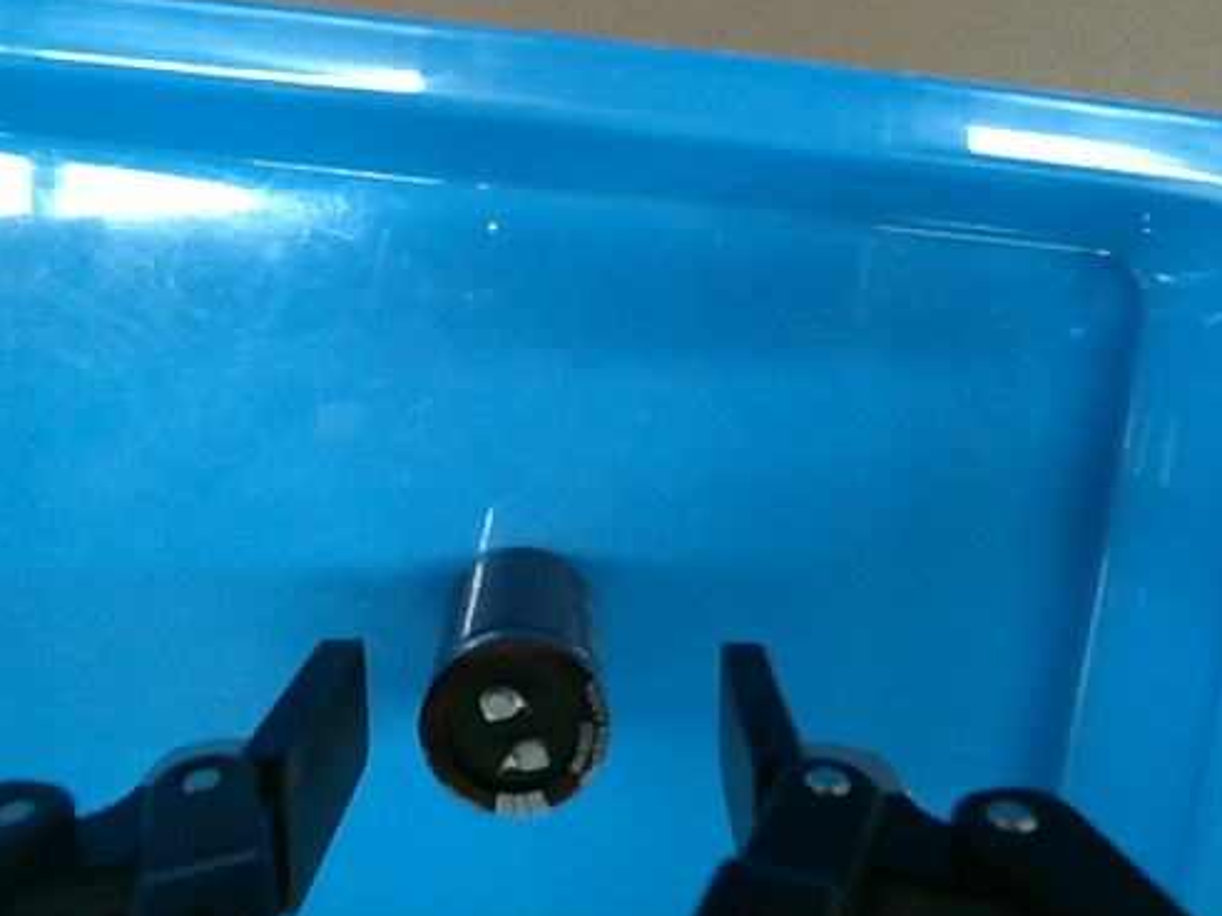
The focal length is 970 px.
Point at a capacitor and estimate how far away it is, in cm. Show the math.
Pixel: (513, 680)
Opposite edges: (431, 682), (603, 682)
Span in pixels = 603 - 431 = 172 px
Physical span ~ 2.7 cm
Distance from the camera = focal length * physical span / span in pixels = 970 * 2.7 / 172 = 15.2 cm
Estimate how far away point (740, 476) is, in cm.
19.7
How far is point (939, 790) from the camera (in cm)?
20.9
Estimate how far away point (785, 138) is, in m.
0.157
